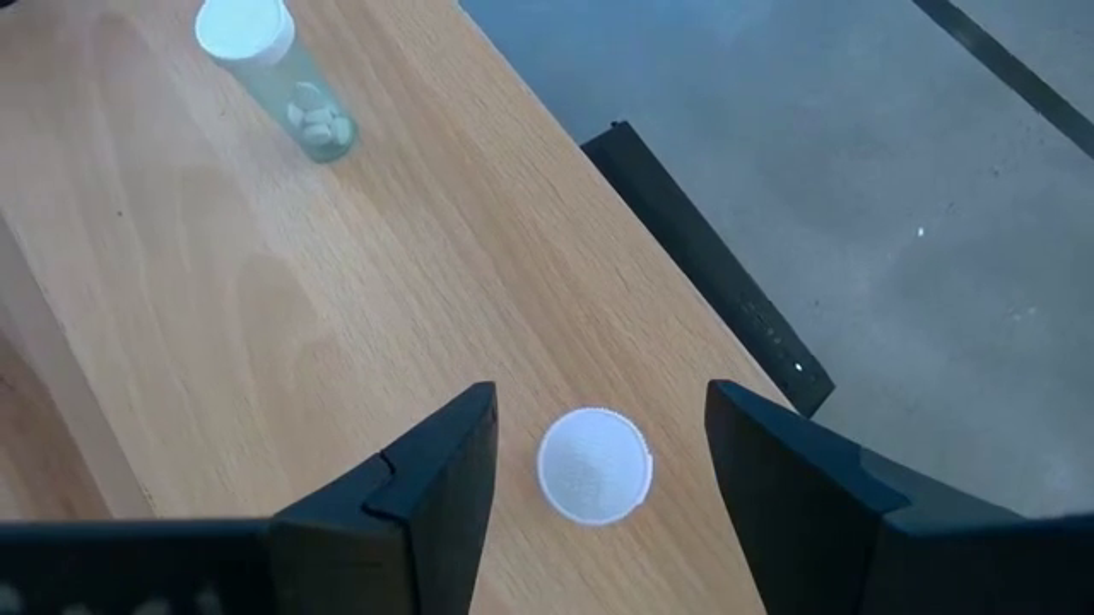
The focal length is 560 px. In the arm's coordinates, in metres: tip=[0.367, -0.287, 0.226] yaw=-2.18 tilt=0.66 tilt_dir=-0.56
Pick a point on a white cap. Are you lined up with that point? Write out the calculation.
White cap: at (594, 462)
Spot straight below the gripper: (607, 415)
Gap right in the image ≈ -0.003 m
Gap up in the image ≈ -0.011 m
Image right, in the arm's axes = (cos(yaw), sin(yaw)) = (cos(-2.18), sin(-2.18)) = (-0.572, -0.820)
Image up, in the arm's axes = (-sin(yaw), cos(yaw)) = (0.820, -0.572)
Move = gap right * image right + gap up * image up = -0.003 * (-0.572, -0.820) + (-0.011) * (0.820, -0.572) = (-0.007, 0.009) m
Target = tip + move = (0.367, -0.287) + (-0.007, 0.009) = (0.360, -0.278) m
Distance to move = sqrt((-0.007)^2 + 0.009^2) = 0.011 m
Lined up (within 0.02 m)? 0.011 < 0.02, so yes
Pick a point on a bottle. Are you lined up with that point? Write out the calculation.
Bottle: at (245, 28)
Spot straight below the gripper: (607, 415)
Gap right in the image ≈ -0.102 m
Gap up in the image ≈ 0.109 m
Image right, in the arm's axes = (cos(yaw), sin(yaw)) = (cos(-2.18), sin(-2.18)) = (-0.572, -0.820)
Image up, in the arm's axes = (-sin(yaw), cos(yaw)) = (0.820, -0.572)
Move = gap right * image right + gap up * image up = -0.102 * (-0.572, -0.820) + 0.109 * (0.820, -0.572) = (0.148, 0.021) m
Target = tip + move = (0.367, -0.287) + (0.148, 0.021) = (0.515, -0.266) m
Distance to move = sqrt(0.148^2 + 0.021^2) = 0.149 m
Lined up (within 0.02 m)? 0.149 >= 0.02, so no
